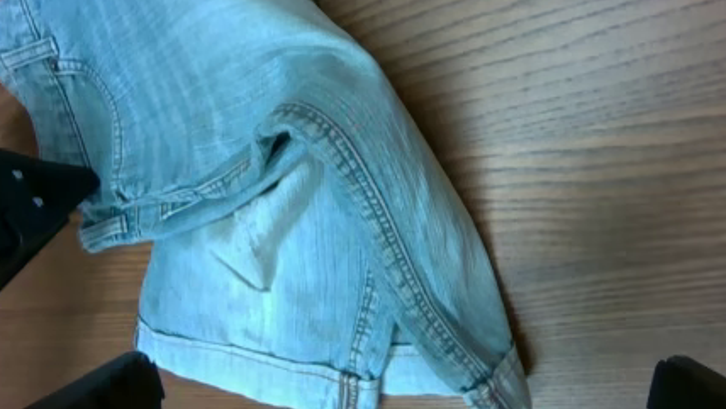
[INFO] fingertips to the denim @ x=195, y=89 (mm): 287
